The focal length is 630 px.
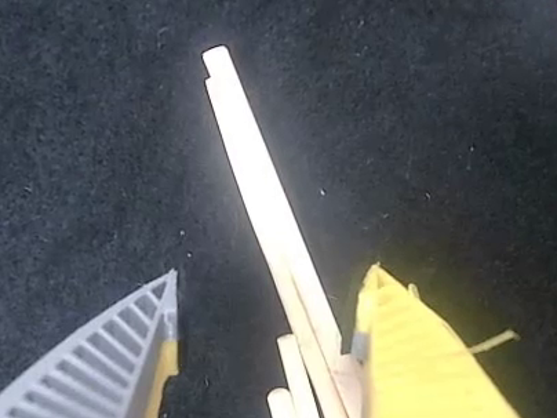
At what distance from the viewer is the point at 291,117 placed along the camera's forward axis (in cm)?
15.4

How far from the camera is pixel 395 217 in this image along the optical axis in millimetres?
158

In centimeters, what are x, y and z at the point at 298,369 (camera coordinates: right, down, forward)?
(0.5, 4.0, 15.7)

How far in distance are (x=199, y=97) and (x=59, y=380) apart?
0.262 feet

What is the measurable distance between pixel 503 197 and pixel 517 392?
5.0 cm

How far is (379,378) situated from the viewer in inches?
3.77

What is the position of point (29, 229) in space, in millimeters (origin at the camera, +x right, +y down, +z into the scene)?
(-61, 5, 151)

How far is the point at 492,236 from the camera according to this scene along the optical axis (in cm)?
16.1

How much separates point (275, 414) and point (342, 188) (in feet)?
0.193

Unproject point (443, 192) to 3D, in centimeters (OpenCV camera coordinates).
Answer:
(4.1, -0.4, 15.9)

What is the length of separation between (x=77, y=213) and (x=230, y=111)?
45mm

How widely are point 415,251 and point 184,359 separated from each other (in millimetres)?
63

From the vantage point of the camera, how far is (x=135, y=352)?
102 millimetres

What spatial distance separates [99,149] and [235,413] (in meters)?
0.074

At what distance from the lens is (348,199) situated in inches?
6.18

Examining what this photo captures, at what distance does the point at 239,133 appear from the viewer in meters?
0.152

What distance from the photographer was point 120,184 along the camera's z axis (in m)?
0.152

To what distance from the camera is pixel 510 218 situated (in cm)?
16.1
